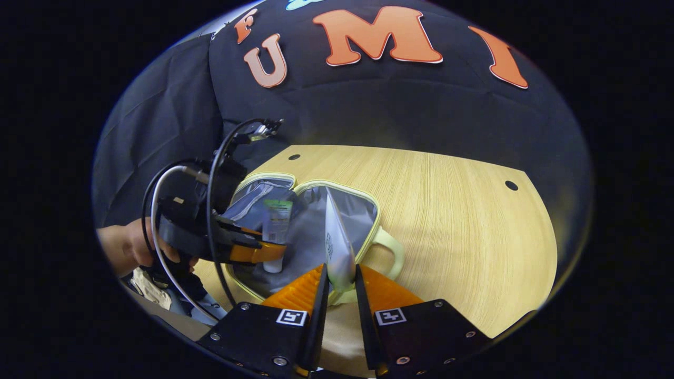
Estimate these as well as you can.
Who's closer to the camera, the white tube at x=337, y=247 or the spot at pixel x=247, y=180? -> white tube at x=337, y=247
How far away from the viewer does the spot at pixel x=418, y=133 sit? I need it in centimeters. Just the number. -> 48.4
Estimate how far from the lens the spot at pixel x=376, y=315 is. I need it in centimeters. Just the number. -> 6.3
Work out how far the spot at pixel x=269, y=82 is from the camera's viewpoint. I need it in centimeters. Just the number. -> 53.6
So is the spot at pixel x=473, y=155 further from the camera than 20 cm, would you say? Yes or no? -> Yes.
